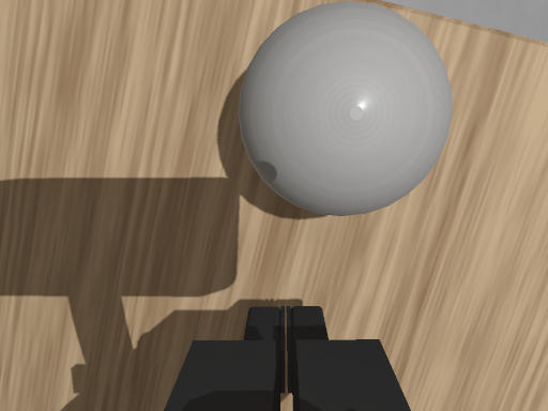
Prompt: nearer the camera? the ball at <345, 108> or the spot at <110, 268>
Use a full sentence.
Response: Looking at the ball at <345, 108> and the spot at <110, 268>, what sits nearer the lens is the ball at <345, 108>.

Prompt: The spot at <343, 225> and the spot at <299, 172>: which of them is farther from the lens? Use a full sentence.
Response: Of the spot at <343, 225> and the spot at <299, 172>, the one sitting further away is the spot at <343, 225>.

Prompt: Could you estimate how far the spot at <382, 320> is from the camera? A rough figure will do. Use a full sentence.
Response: The camera sees the spot at <382, 320> at a depth of 165 millimetres.

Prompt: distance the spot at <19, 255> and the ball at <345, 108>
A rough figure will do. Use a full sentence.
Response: The actual distance between the spot at <19, 255> and the ball at <345, 108> is close to 136 millimetres.

